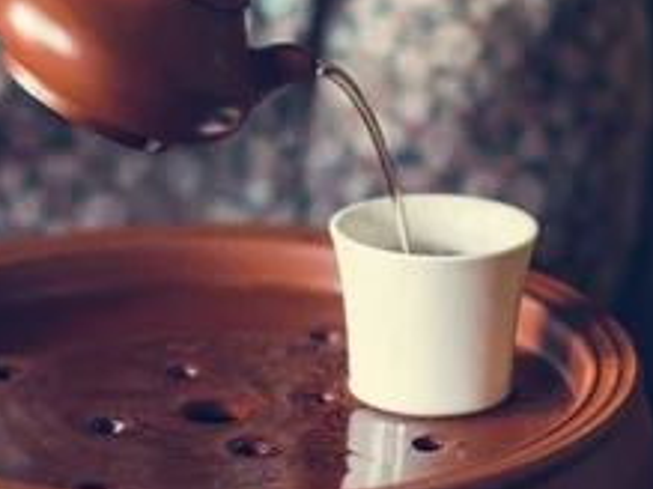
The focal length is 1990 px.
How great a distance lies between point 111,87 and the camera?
0.57 meters

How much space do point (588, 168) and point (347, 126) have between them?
12cm

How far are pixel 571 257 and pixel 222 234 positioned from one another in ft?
0.93

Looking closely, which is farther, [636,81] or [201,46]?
[636,81]

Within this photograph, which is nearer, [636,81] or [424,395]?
[424,395]

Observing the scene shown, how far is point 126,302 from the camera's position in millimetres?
710

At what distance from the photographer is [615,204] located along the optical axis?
0.98m

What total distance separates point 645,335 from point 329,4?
292 millimetres

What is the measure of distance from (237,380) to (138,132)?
0.35 ft

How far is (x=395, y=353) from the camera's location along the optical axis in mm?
612

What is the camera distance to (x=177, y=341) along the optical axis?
0.68m

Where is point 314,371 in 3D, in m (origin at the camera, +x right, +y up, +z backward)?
(0.00, -0.04, -0.66)

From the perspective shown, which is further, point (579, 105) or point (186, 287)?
point (579, 105)

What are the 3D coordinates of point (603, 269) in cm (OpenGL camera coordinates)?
(14, -1, -99)

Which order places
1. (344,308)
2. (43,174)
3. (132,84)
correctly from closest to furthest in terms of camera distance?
(132,84), (344,308), (43,174)

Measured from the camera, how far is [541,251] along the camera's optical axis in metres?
0.96

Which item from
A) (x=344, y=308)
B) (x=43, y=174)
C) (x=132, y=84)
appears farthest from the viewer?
(x=43, y=174)

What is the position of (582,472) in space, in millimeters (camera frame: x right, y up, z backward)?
(70, -63, -553)

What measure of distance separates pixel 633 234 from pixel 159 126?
480 mm

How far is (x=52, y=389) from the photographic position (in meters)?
0.64

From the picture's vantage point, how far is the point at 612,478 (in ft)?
1.85

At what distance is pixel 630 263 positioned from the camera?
1.07 metres

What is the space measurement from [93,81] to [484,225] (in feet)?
0.53
